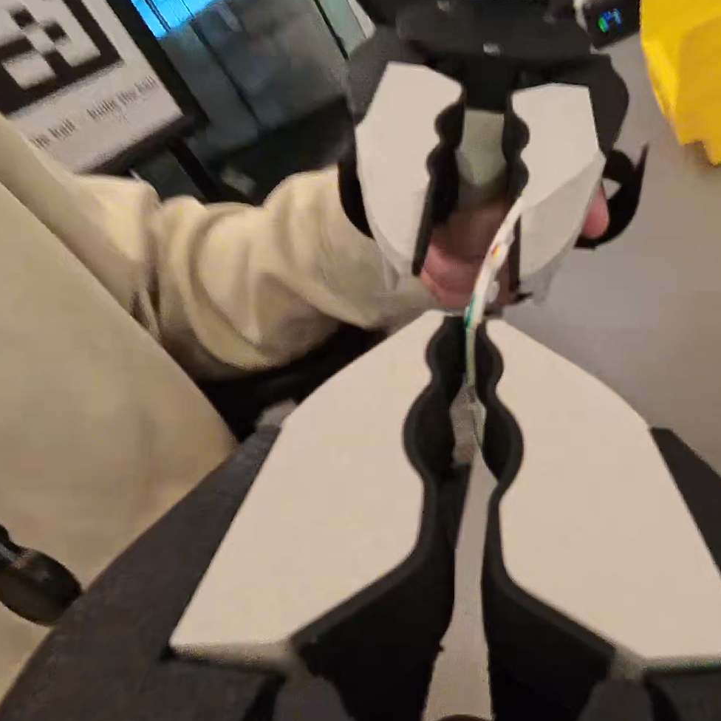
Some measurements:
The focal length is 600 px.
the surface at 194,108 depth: 78 centimeters
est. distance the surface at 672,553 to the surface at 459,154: 19 centimeters
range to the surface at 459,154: 22 centimeters
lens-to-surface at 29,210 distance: 37 centimeters
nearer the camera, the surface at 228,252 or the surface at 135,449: The surface at 135,449
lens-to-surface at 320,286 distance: 37 centimeters
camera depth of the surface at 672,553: 7 centimeters
